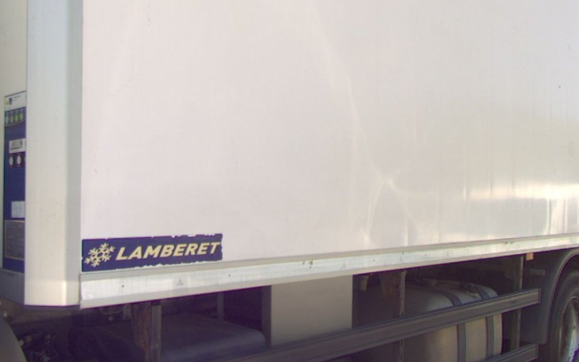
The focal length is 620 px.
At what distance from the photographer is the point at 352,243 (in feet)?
9.22

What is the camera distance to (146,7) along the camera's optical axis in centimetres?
181

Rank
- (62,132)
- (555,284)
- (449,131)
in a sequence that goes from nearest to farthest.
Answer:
(62,132) < (449,131) < (555,284)

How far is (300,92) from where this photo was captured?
259 cm

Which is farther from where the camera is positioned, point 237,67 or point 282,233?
point 282,233

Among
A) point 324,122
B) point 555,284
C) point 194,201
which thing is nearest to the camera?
point 194,201

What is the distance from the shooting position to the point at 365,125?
2927 mm

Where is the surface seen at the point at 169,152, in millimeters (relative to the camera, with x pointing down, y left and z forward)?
(-92, 400, 2024)

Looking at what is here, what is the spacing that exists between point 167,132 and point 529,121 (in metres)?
3.06

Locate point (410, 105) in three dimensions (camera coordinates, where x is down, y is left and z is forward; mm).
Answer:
(-356, -584, 3210)

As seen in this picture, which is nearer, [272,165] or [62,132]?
[62,132]

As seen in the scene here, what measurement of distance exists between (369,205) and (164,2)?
1461mm

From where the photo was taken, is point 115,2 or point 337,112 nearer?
point 115,2

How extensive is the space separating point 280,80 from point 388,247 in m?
0.99

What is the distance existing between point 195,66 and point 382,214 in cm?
136

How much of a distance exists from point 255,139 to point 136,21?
2.03 ft

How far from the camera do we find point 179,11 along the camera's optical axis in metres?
1.95

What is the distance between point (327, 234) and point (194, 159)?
2.73 ft

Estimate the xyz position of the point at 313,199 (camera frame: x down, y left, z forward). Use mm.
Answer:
(72, -96, 2639)

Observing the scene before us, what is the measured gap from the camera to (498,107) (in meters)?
3.92

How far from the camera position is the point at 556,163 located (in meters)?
4.60

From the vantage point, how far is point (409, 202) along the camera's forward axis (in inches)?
125

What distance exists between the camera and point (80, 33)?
1.72 metres
